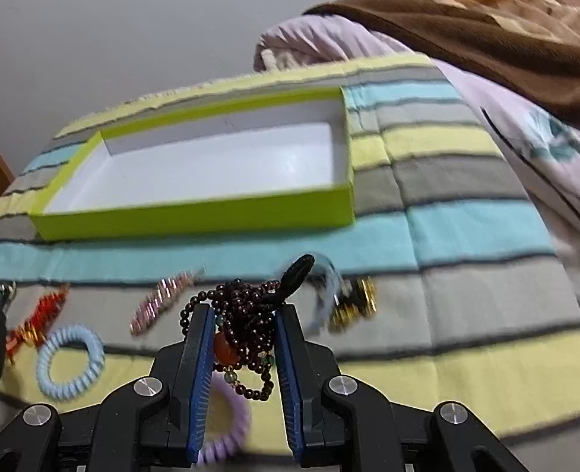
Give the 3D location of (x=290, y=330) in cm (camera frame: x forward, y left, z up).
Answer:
(10.2, 0.0, -2.7)

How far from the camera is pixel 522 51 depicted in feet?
1.529

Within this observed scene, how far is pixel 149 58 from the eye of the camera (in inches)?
45.69

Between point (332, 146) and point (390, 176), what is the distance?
0.210ft

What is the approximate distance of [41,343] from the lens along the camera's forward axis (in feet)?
0.656

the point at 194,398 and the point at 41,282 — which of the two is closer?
the point at 194,398

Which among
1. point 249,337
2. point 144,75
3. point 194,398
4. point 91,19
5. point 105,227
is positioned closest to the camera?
point 194,398

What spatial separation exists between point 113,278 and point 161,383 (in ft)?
0.620

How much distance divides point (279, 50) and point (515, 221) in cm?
63.9

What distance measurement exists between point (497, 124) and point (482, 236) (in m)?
0.251

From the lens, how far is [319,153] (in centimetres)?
29.9

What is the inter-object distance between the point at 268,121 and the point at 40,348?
0.918 feet

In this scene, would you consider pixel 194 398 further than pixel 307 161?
No

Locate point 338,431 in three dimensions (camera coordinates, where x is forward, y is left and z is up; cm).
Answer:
(6.9, -1.1, -4.1)

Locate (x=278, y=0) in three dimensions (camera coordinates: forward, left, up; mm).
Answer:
(1223, 16, 921)

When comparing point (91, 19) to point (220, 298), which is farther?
point (91, 19)

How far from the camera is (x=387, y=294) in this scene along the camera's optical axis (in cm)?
19.3

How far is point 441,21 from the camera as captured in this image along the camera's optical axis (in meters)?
0.539

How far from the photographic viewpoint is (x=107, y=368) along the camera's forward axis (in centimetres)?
18.4

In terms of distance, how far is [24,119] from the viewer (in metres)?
1.066

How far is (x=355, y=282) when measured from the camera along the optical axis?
0.636 feet

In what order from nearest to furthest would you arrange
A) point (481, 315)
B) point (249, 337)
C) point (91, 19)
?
point (249, 337) < point (481, 315) < point (91, 19)

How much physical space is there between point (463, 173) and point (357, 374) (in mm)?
166
